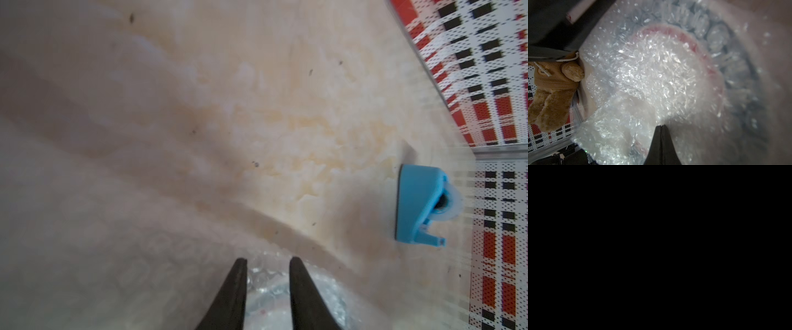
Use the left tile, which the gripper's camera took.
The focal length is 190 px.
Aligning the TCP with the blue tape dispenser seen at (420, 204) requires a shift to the right.
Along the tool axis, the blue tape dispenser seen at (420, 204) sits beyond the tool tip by 5 in.
